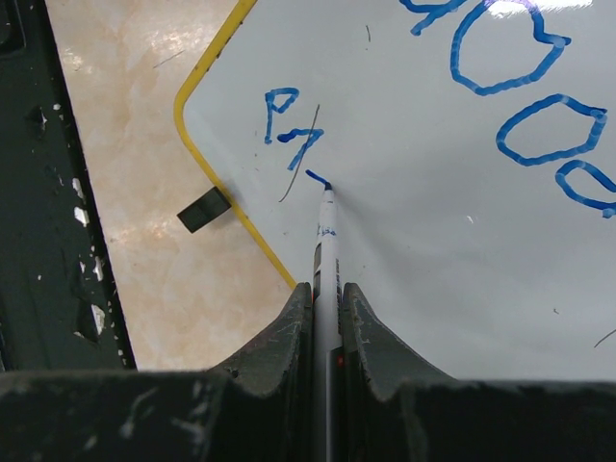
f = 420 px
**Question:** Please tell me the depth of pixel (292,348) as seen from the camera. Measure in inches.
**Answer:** 3.3

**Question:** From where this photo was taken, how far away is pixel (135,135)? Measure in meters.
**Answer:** 0.253

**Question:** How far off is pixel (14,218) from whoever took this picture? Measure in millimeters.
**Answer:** 249

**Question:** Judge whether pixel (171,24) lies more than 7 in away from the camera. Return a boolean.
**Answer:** True

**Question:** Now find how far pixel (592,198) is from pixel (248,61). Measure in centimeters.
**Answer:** 14.0

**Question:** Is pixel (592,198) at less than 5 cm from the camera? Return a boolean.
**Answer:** False

